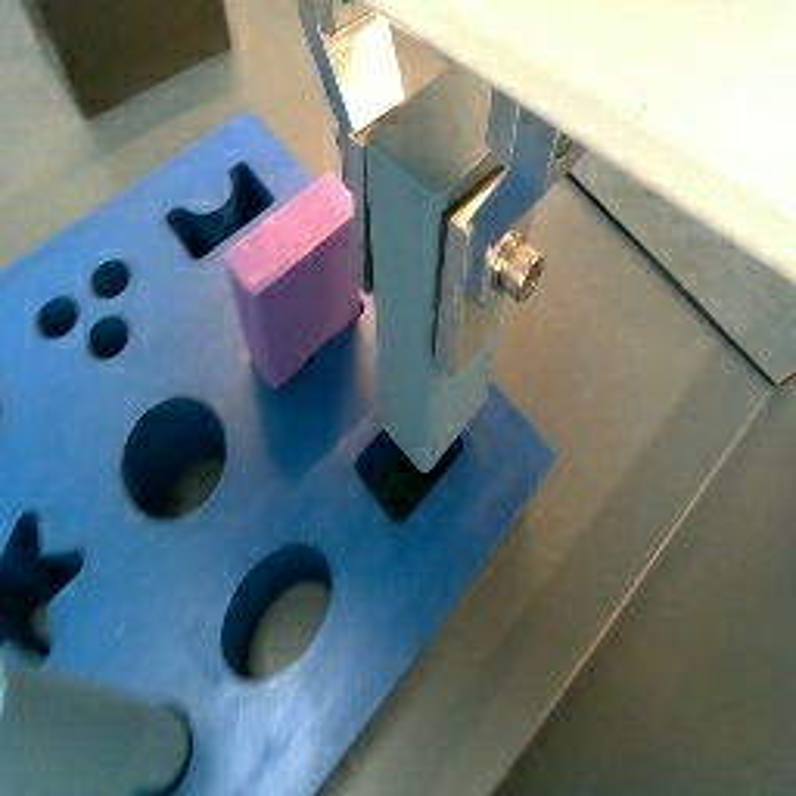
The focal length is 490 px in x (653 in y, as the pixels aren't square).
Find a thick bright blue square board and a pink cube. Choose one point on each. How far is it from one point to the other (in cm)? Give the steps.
Thick bright blue square board: pixel (147, 607), depth ≈ 18.0 cm
Pink cube: pixel (293, 284), depth ≈ 18.6 cm
Difference in the image plane ≈ 10.6 cm
Depth difference = 18.6 − 18.0 = 0.6 cm
Distance = √(difference in the image plane² + depth difference²) = √(10.6² + 0.6²) = 10.6 cm
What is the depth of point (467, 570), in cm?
19.3
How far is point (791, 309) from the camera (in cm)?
28.9
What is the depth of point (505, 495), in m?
0.206
